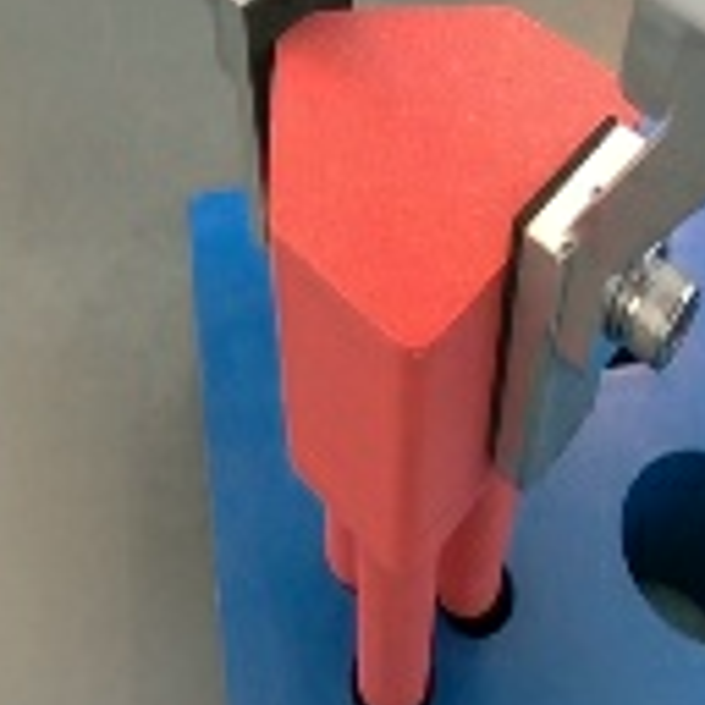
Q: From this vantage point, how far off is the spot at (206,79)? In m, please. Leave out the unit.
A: 0.388
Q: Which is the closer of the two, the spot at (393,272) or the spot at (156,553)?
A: spot at (393,272)
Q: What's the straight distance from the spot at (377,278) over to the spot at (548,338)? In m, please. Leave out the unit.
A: 0.024
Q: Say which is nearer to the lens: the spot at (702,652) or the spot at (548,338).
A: spot at (548,338)
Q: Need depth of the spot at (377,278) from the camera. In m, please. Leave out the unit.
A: 0.110
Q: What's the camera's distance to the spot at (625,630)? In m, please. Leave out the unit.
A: 0.194
